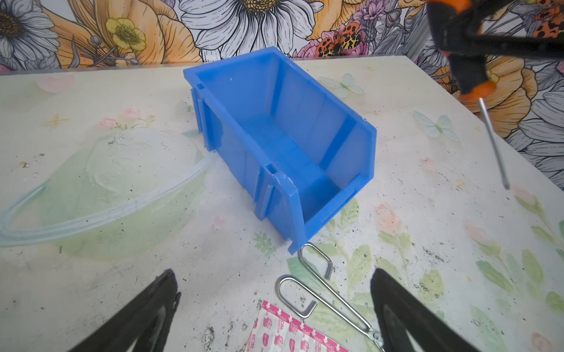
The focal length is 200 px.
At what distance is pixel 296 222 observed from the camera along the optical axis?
19.5 cm

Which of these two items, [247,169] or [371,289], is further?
[247,169]

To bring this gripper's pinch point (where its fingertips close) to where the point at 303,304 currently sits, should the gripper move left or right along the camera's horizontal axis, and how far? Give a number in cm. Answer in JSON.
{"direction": "right", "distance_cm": 3.3}

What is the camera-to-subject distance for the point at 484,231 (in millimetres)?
332

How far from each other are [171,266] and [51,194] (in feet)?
0.591

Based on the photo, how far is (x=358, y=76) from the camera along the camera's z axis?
1.762ft

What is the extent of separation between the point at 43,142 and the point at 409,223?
56.2 cm

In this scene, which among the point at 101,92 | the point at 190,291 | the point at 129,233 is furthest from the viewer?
the point at 101,92

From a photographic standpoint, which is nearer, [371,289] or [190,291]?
[371,289]

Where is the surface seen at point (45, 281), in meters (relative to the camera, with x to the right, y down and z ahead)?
(-0.236, 0.108, 0.203)

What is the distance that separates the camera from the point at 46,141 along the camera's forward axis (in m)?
0.286

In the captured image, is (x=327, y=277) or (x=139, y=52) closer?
(x=327, y=277)

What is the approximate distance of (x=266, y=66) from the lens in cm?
31.9

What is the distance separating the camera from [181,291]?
8.59 inches

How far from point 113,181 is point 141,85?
0.654 ft

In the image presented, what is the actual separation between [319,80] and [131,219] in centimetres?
46.6

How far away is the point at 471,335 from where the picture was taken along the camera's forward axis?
24.4 centimetres

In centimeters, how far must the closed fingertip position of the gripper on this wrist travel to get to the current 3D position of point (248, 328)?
16.2

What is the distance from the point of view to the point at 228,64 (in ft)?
0.897

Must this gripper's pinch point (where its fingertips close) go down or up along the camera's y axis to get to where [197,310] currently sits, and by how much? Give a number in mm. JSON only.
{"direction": "down", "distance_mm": 90}

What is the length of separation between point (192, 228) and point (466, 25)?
0.998 feet

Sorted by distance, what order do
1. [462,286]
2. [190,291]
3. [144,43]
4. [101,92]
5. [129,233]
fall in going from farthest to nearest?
1. [144,43]
2. [101,92]
3. [462,286]
4. [129,233]
5. [190,291]

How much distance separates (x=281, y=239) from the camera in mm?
267

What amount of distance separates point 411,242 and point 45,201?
494 millimetres

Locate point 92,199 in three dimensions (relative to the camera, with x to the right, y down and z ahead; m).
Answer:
(-0.236, 0.035, 0.254)

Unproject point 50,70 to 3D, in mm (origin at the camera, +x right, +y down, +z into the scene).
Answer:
(-444, -183, 390)

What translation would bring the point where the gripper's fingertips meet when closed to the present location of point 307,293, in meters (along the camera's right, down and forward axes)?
(0.039, 0.088, 0.144)
